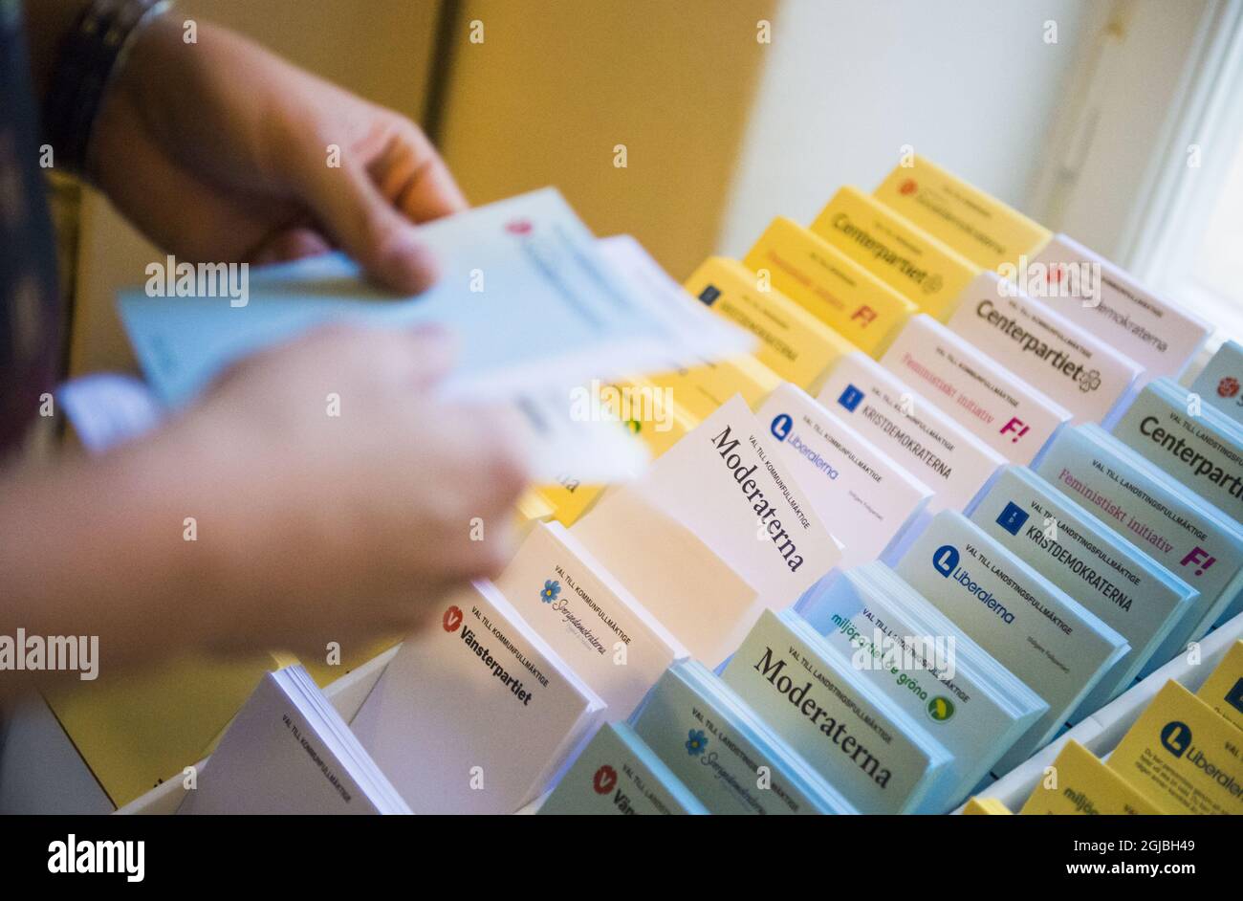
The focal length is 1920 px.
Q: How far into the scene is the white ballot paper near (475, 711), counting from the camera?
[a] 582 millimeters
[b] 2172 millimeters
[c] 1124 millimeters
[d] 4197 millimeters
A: a
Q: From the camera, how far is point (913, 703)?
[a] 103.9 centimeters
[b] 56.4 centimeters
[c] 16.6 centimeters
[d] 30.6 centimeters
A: b
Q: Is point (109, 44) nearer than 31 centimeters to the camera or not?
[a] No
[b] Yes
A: a
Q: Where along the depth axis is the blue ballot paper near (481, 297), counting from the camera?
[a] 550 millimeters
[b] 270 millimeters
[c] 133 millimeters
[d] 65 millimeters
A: a
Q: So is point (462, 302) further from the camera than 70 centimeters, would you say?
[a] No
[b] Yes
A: a
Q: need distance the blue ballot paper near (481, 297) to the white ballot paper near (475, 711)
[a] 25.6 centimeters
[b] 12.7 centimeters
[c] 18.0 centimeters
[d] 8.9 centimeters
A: b
